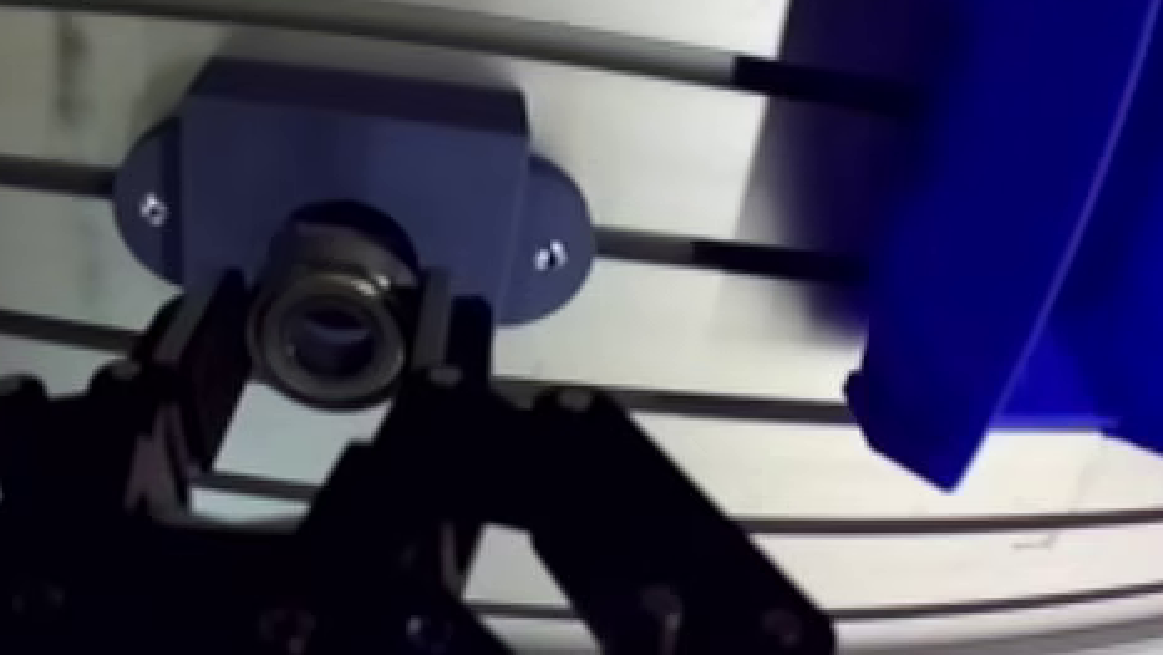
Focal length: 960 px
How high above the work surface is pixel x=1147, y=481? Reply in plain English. It's 0 millimeters up.
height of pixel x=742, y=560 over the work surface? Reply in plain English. Its height is 141 millimeters.
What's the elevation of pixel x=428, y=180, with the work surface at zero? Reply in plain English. It's 24 millimeters up.
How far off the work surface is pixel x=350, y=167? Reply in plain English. Its height is 24 millimeters.
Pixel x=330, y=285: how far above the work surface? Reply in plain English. Its height is 64 millimeters.
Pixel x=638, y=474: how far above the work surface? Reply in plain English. It's 124 millimeters up.
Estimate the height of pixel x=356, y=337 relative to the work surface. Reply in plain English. It's 61 millimeters up.
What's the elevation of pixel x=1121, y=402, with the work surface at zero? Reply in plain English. It's 34 millimeters up.
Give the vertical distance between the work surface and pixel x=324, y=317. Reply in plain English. It's 61 millimeters up.
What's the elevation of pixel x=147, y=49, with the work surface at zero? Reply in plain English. Its height is 0 millimeters.
